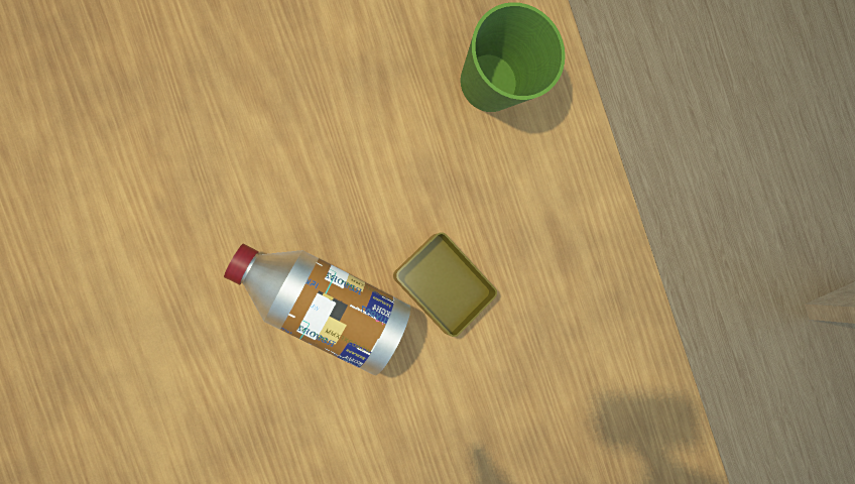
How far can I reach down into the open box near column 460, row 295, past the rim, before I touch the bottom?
1.8 centimeters

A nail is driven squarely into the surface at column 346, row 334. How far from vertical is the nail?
20°

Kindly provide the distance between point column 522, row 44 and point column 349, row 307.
27.6 centimeters

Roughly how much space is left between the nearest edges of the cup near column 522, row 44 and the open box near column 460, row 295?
11.9 centimeters

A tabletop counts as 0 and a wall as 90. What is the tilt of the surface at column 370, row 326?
5°

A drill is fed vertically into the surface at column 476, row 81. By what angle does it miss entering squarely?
81°

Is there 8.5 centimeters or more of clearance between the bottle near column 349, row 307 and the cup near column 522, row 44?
yes

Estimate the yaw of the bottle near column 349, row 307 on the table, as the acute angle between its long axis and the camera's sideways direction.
27°

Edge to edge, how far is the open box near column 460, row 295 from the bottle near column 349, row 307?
1.0 centimeters

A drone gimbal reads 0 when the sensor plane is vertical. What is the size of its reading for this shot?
77°

